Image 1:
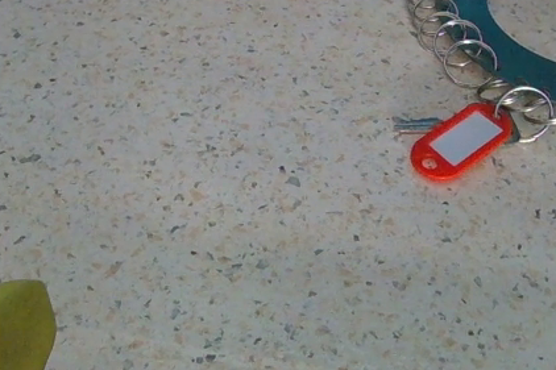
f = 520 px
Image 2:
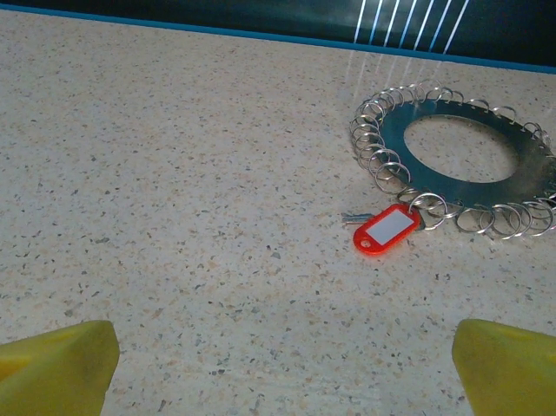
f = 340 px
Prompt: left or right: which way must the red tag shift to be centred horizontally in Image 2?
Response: left

